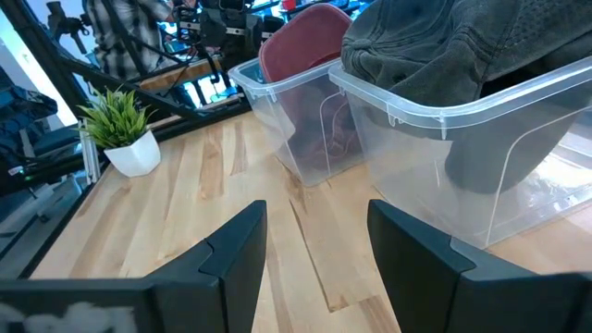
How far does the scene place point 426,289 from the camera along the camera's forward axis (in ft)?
0.23

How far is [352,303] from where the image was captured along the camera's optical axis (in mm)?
252

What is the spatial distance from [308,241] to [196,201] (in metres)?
0.21

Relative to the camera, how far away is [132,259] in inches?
15.03

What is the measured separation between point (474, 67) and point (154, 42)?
2.11 meters

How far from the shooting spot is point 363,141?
0.34 meters

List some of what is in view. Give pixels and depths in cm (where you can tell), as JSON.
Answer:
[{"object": "grey hat", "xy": [444, 42]}, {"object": "plant", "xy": [121, 129], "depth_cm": 54.8}, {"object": "maroon hat", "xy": [305, 34], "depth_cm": 45.5}]

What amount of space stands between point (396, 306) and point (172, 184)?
0.51m

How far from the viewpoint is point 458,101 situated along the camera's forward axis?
0.21 metres

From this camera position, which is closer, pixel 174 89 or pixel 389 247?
pixel 389 247

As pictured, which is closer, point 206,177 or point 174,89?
point 206,177

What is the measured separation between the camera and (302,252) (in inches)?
12.41

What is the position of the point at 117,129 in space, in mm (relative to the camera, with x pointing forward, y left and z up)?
(545, 324, 70)

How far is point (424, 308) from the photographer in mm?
71

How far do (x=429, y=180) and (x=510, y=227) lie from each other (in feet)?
0.30

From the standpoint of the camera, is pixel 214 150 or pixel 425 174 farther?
pixel 214 150

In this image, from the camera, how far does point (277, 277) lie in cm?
29.7

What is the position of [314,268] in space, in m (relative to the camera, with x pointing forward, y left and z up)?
(0.293, -0.019, -0.099)
